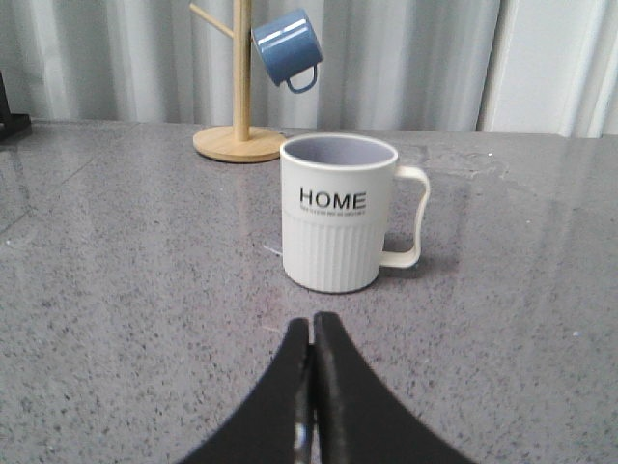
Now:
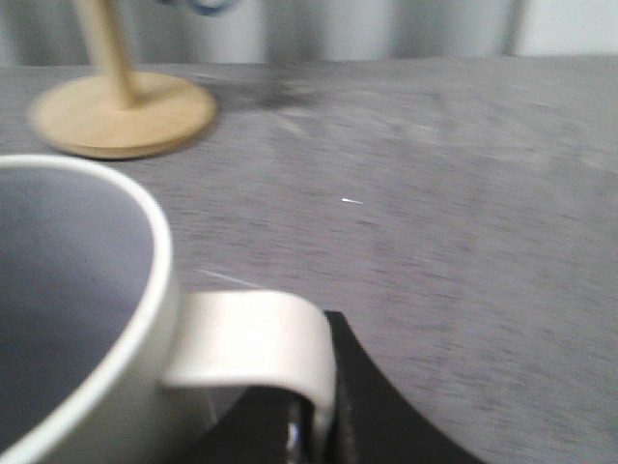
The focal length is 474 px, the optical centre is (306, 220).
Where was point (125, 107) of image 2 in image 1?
[243, 140]
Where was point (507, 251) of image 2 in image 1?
[442, 203]
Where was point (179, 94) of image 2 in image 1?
[269, 137]
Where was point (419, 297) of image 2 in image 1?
[393, 213]
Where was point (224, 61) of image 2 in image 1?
[291, 127]
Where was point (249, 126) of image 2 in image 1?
hidden
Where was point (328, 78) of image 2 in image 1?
[356, 137]
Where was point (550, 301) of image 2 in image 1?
[457, 218]
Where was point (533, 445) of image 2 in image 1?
[432, 249]
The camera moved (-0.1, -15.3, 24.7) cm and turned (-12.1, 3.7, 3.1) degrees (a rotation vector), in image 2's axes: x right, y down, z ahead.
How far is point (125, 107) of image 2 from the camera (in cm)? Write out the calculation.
Same point in image 1: (243, 140)
Lens distortion: small
Corrected for the turn = (243, 140) rotated by (12.1, -3.7, -3.1) degrees = (199, 35)
Disparity in x = 199 - 125 = 74 px
Pixels from centre = 199 - 306 = -107 px
Depth = (focal length * move right - pixels from centre * move ahead) / disparity = (474 * (-0.1) - (-107) * 24.7) / 74 = (-47.4 - (-2642.9)) / 74 = 2595.5 / 74 = 35.1 cm
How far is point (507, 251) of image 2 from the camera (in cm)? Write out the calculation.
Same point in image 1: (442, 203)
Lens distortion: small
Corrected for the turn = (442, 203) rotated by (12.1, -3.7, -3.1) degrees = (409, 95)
Disparity in y = 95 - 251 = -156 px
Pixels from centre = 95 - 220 = -125 px
Depth = (focal length * move down - pixels from centre * move ahead) / disparity = (474 * (-15.3) - (-125) * 24.7) / (-156) = (-7252.2 - (-3087.5)) / (-156) = -4164.7 / (-156) = 26.7 cm
